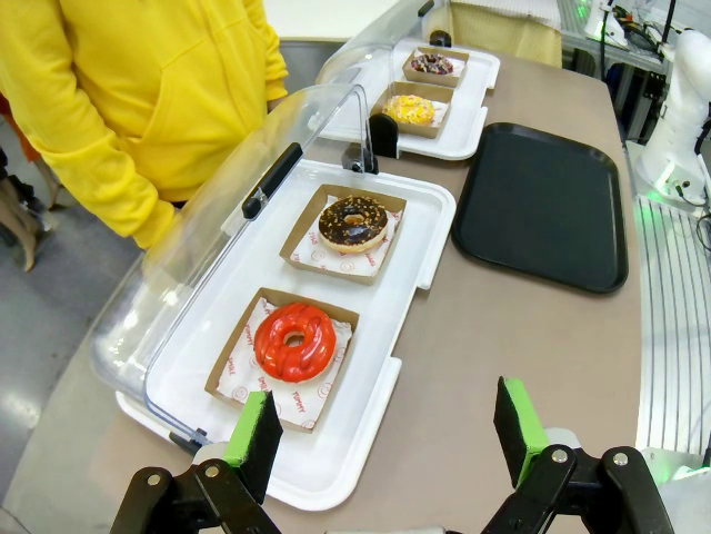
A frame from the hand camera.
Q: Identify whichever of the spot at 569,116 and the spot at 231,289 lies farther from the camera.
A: the spot at 569,116
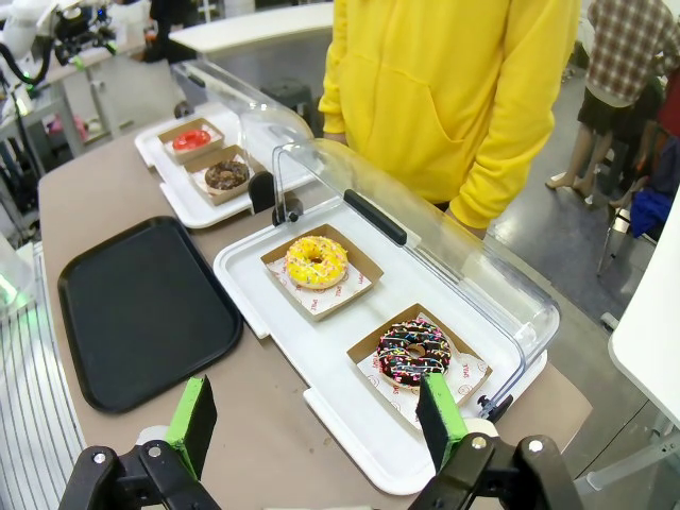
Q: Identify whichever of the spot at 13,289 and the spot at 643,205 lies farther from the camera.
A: the spot at 643,205
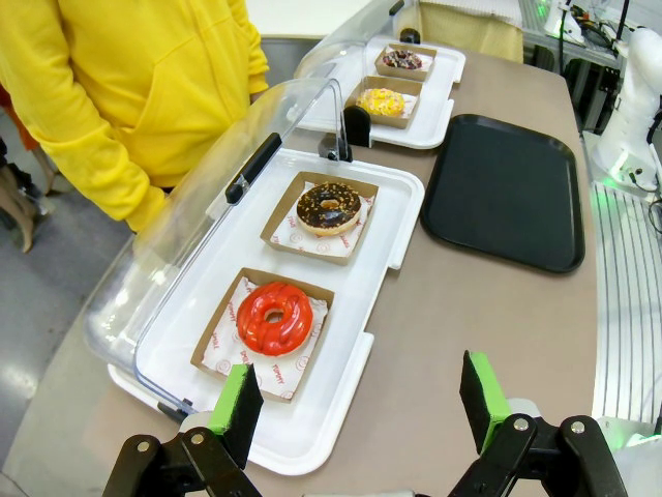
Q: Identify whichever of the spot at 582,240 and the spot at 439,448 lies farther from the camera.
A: the spot at 582,240
